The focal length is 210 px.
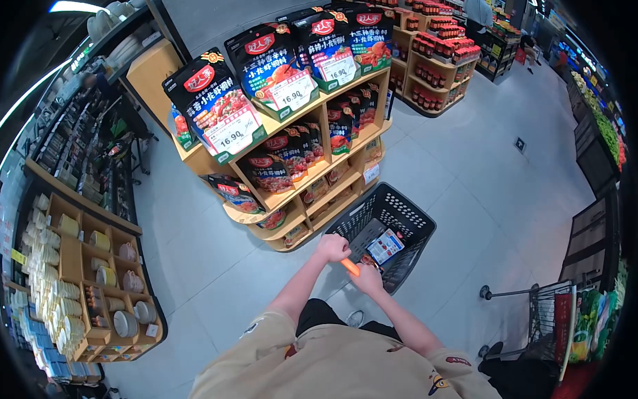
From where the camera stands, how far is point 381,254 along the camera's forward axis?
1.32 metres

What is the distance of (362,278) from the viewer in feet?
1.79

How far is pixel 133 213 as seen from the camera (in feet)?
6.71

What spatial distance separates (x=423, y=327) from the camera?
360 mm

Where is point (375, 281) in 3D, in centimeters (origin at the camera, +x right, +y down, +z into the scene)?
(15.2, 21.6, 52.5)

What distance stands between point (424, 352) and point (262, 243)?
1.37 metres

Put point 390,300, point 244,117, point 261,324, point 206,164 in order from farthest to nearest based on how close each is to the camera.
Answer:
point 206,164 → point 244,117 → point 390,300 → point 261,324

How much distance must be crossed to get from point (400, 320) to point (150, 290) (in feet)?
7.30

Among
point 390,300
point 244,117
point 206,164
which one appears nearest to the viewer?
point 390,300

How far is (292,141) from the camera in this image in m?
0.79

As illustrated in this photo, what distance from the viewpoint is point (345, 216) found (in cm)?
99.3

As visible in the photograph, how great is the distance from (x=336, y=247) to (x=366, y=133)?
0.69 m

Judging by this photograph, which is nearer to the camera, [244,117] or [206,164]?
[244,117]

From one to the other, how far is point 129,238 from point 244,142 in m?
2.18

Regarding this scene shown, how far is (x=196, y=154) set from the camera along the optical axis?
2.135ft

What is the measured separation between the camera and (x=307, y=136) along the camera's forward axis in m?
0.80

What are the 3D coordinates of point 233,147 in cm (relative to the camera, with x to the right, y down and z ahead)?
(-23.9, -14.9, 55.3)

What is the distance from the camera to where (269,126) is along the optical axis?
0.61 meters

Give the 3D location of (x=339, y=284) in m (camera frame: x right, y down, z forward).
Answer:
(0.151, 0.593, 1.413)

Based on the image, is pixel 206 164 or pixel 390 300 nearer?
pixel 390 300

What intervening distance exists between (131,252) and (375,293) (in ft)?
7.71

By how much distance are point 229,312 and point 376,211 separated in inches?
50.66
